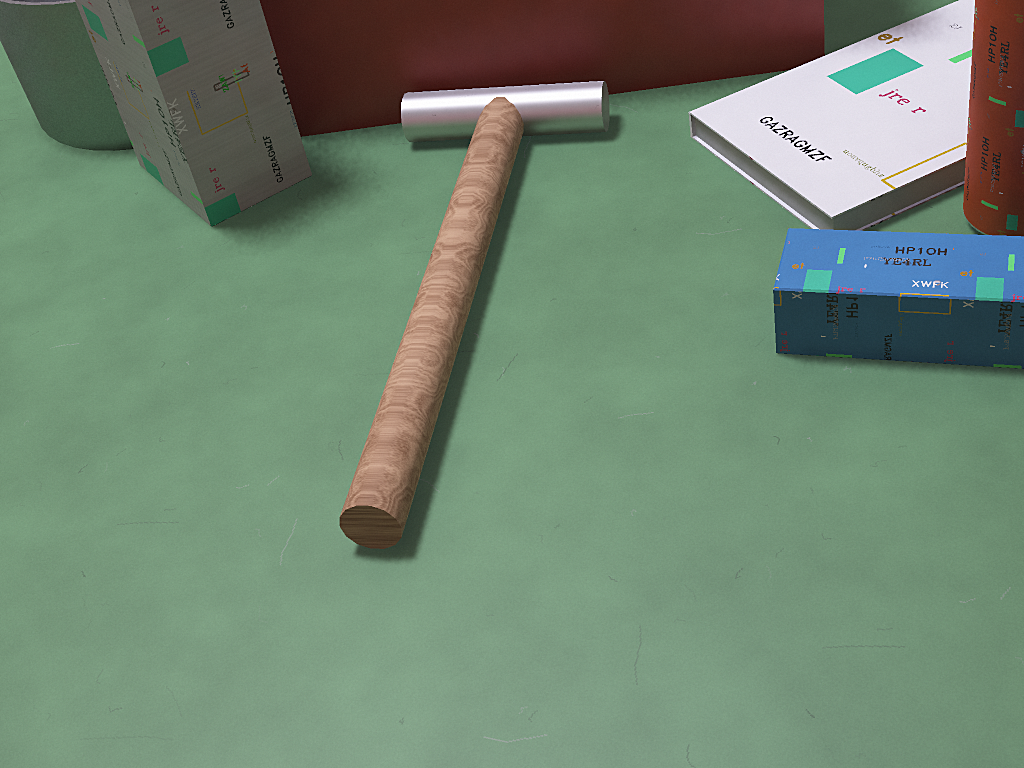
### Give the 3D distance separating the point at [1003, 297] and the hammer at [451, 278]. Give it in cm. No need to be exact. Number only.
24

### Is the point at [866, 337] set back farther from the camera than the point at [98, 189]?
no

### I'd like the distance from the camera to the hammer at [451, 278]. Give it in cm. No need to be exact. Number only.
63

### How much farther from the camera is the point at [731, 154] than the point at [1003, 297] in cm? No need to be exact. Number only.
16

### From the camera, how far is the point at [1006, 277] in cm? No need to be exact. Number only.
55

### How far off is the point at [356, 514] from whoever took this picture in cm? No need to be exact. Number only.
53

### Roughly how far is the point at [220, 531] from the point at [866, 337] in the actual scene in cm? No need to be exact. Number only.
28

